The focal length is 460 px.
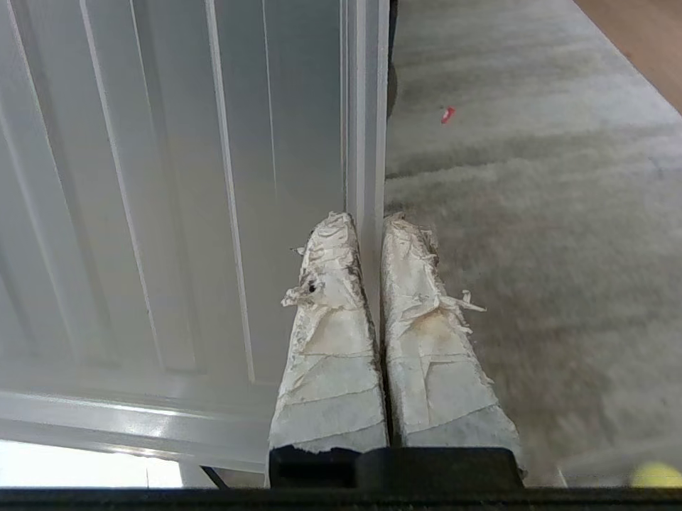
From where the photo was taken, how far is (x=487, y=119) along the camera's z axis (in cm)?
111.9

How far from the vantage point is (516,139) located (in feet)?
3.496

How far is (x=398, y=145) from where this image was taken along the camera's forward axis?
1.086 metres

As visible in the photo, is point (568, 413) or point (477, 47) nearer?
point (568, 413)

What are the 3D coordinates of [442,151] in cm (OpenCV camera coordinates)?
(23.3, -23.8, 106.1)

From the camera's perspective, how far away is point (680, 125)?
3.440ft

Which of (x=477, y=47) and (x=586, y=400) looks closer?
(x=586, y=400)

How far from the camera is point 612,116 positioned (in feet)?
3.573

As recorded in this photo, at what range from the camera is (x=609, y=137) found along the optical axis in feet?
3.427

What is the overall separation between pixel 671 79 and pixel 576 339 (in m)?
0.824

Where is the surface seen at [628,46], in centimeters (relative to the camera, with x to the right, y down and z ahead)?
(77.6, -56.5, 125.7)

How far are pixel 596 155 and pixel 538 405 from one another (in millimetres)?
601

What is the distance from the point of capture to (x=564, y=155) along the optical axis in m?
1.022

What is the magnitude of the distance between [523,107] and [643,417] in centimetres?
75.3

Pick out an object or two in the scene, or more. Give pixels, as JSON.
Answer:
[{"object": "ribbed panel", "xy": [85, 178]}]

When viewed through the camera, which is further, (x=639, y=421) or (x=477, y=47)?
(x=477, y=47)

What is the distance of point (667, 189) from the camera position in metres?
0.936

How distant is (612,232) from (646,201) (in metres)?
0.119
